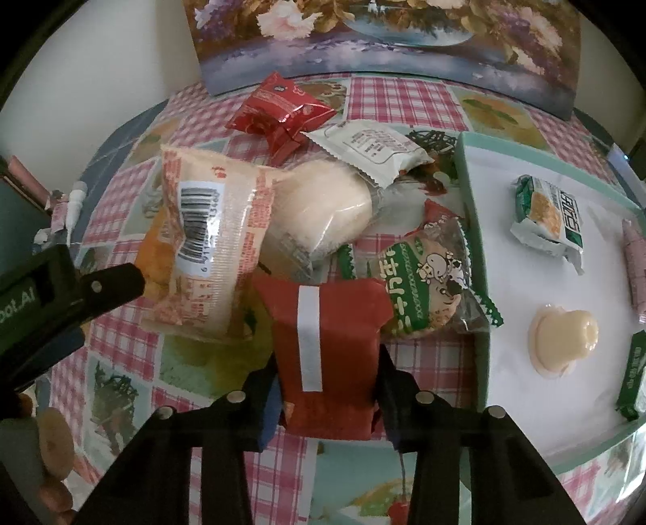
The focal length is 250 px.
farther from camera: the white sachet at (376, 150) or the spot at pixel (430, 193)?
spot at pixel (430, 193)

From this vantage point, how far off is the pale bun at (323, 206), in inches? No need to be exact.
5

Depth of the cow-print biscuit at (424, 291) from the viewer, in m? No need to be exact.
0.11

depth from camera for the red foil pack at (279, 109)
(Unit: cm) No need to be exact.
16

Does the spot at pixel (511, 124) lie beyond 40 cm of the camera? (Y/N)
N

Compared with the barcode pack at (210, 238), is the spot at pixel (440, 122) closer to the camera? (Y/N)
N

